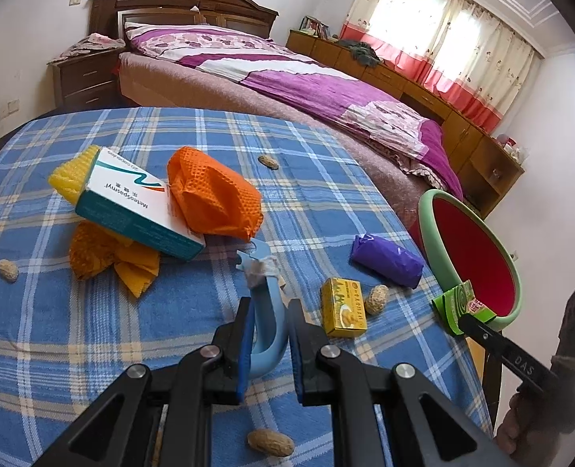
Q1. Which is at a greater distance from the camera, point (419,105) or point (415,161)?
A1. point (419,105)

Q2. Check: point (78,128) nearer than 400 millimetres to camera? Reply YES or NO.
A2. YES

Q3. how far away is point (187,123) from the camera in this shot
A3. about 294 millimetres

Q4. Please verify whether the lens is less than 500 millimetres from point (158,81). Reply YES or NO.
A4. NO

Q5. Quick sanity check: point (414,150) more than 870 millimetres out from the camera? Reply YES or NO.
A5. NO

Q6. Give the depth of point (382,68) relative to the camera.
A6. about 2298 millimetres

